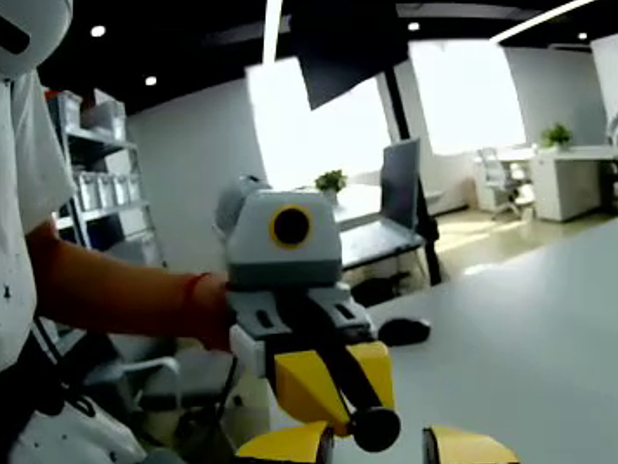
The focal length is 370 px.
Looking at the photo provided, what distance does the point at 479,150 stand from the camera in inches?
175.21

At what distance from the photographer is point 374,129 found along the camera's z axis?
172.35 inches

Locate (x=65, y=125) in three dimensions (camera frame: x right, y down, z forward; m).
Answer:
(-1.457, -0.629, 1.769)

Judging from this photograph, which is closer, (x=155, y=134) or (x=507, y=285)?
(x=507, y=285)

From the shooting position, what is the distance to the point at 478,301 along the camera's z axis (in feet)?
2.264

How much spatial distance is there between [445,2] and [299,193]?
4381 millimetres

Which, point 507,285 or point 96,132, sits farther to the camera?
point 96,132

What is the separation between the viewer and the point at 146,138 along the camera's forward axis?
4.119 meters

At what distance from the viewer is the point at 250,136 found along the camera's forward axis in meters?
4.267

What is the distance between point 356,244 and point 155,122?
3.975m

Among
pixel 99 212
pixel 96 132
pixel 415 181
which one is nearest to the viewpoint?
pixel 415 181

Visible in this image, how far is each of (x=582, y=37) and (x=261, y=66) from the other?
5153 mm

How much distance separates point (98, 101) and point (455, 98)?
14.270 feet

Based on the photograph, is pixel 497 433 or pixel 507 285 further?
pixel 507 285

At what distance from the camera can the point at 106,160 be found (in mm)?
2933

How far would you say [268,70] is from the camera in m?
4.198

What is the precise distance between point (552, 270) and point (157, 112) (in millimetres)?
4455

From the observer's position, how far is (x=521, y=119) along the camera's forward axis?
15.233ft

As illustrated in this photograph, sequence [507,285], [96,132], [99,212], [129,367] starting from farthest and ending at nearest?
[96,132]
[99,212]
[129,367]
[507,285]

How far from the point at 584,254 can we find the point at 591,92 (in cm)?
604.9

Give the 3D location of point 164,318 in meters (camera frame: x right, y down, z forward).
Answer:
(-0.142, 0.080, 0.331)

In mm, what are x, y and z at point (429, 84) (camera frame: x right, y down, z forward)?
(1575, -2044, 4569)

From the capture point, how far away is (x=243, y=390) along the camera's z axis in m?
1.957
